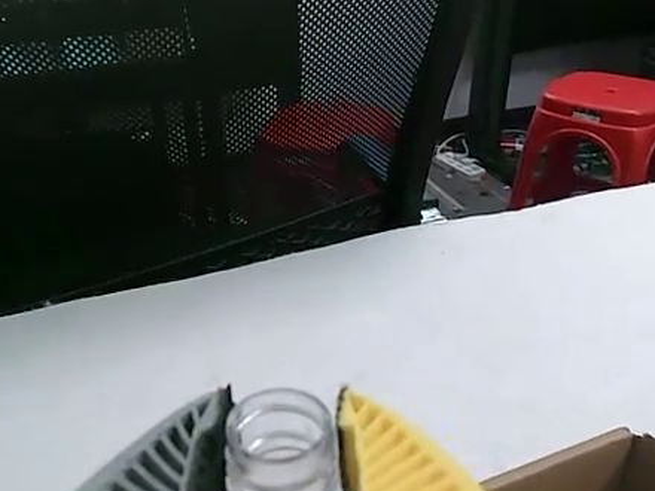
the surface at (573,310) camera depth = 37.1 centimeters.
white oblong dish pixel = No white oblong dish in view.
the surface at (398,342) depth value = 35.1 centimeters.
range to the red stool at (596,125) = 152.9 centimeters.
